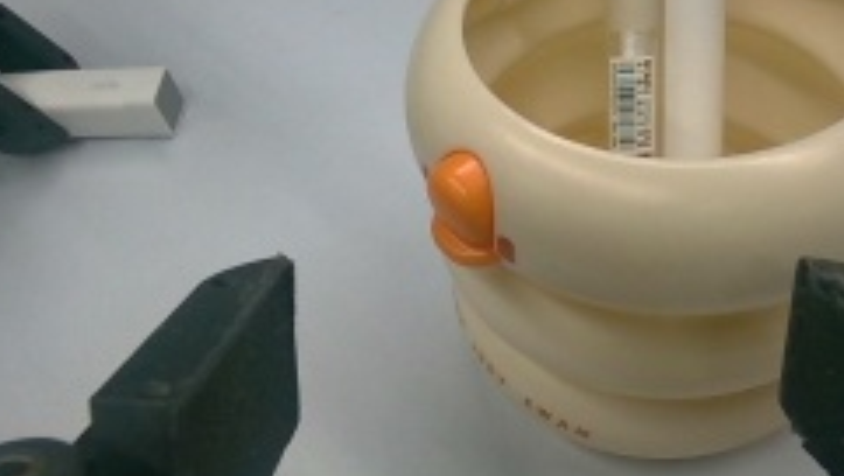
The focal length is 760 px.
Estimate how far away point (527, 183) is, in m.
0.121
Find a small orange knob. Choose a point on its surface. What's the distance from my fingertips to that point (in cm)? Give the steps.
Where the fingertips would meet: pixel (531, 319), depth ≈ 11.2 cm
Small orange knob: pixel (460, 190), depth ≈ 12.7 cm
Forward = object depth − fingertip depth = 12.7 − 11.2 = 1.5 cm
Right of the fingertips ≈ -1.1 cm
Down from the fingertips ≈ -2.0 cm
Distance = √(forward² + right² + down²) = √(1.5² + (-1.1)² + (-2.0)²) = 2.7 cm
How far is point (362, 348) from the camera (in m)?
0.219
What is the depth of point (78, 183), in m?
0.275
